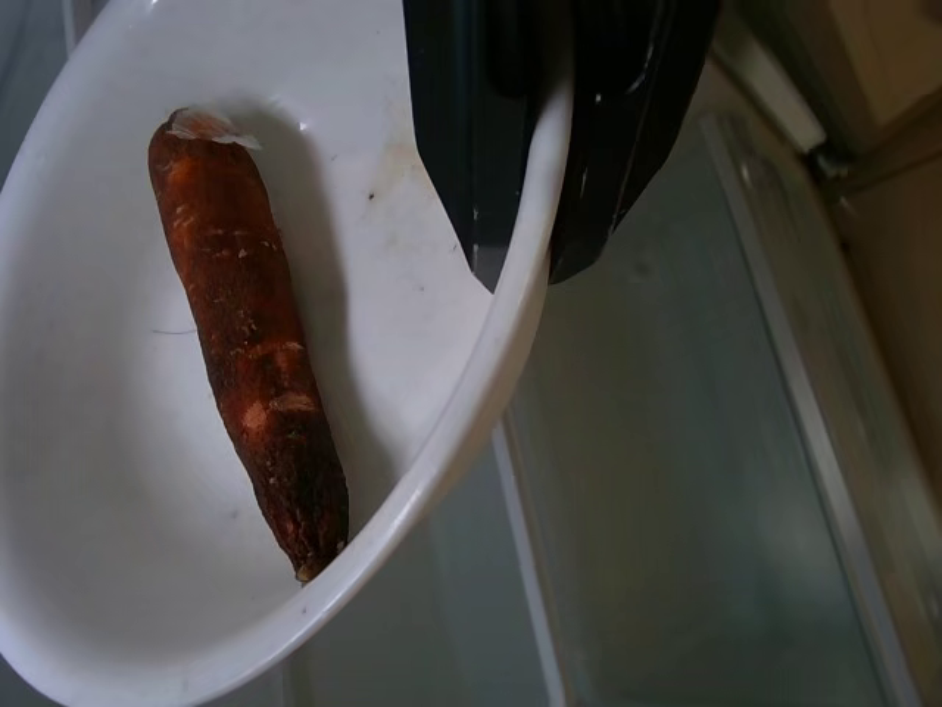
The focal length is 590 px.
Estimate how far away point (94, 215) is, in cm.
17.4
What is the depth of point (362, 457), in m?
0.124
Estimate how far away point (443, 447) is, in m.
0.071
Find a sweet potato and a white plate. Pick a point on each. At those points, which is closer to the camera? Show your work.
Sweet potato: pixel (252, 370), depth ≈ 12.0 cm
White plate: pixel (103, 488), depth ≈ 15.6 cm
Compare the depths: 12.0 < 15.6
Closer: sweet potato
